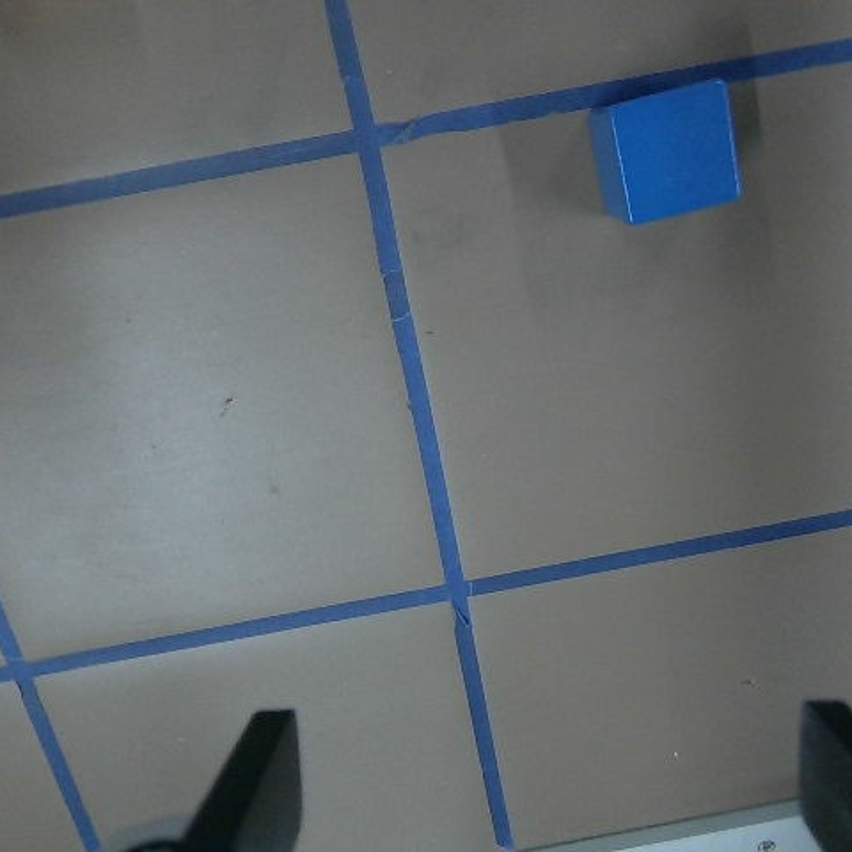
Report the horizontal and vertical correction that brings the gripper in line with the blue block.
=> 62 millimetres to the right and 153 millimetres up.
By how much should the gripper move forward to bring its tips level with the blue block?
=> 201 millimetres.
